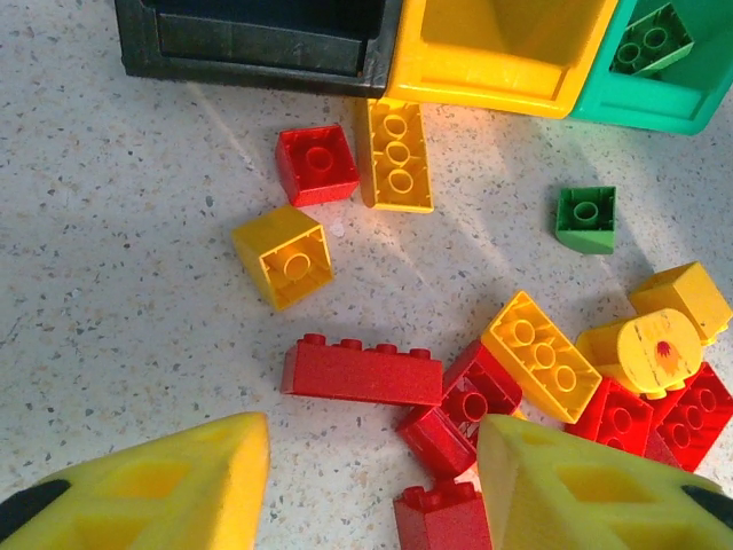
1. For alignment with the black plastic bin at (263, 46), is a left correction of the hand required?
Yes.
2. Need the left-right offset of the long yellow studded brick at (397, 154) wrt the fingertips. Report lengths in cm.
1.2 cm right or so.
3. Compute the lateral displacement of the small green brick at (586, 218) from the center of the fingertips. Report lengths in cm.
It's 13.0 cm right.
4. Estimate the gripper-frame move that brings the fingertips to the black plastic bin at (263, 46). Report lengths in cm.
It's 5.1 cm left, 7.4 cm up and 15.8 cm forward.
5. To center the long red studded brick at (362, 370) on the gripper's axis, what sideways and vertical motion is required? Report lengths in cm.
Move 0.4 cm left and 4.4 cm down.
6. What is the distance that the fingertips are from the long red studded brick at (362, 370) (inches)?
It measures 3.5 in.
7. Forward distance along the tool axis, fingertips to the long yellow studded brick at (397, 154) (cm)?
Approximately 17.0 cm.
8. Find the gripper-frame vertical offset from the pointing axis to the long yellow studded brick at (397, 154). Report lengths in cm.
The gripper should go 2.3 cm up.
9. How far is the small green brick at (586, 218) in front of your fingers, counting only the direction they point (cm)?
Still 19.1 cm.
